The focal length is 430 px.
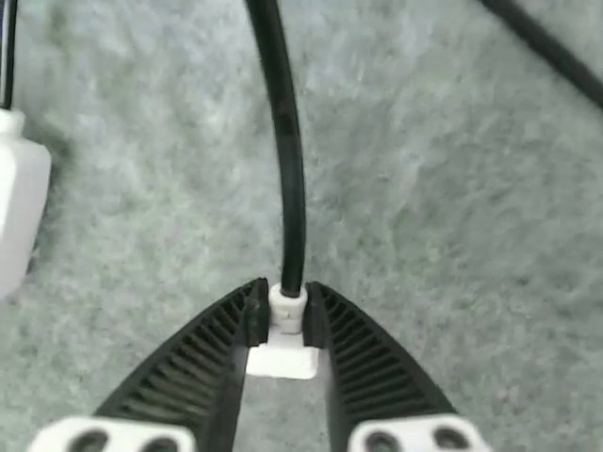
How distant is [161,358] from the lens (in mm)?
91

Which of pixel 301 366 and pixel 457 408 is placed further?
pixel 457 408

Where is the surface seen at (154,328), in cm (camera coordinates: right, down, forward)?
(-4.8, 3.6, 14.6)

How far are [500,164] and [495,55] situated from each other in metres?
0.03

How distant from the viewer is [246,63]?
0.13 m

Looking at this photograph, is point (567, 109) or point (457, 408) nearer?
point (567, 109)

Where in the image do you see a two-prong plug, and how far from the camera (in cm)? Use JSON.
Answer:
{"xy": [280, 351], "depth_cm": 12.5}

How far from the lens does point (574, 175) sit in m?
0.13

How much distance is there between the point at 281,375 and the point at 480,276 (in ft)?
0.23

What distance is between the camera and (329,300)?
12.0 centimetres

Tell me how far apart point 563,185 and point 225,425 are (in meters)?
0.12

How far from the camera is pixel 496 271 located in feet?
0.46

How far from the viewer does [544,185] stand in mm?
133

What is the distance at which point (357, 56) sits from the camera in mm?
125

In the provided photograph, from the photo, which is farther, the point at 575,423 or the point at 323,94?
the point at 575,423

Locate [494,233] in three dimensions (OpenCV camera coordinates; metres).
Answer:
(0.063, 0.004, 0.137)

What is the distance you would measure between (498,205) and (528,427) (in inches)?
3.26

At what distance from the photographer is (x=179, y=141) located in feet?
0.43
